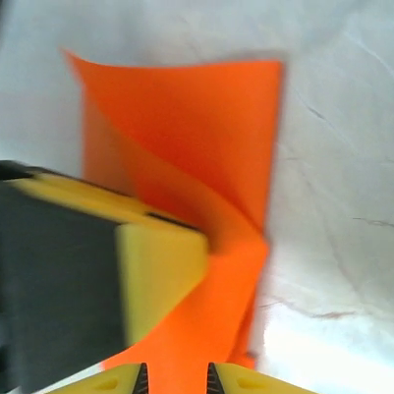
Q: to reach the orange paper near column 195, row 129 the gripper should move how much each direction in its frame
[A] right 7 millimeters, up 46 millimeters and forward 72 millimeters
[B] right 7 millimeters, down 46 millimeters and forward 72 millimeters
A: A
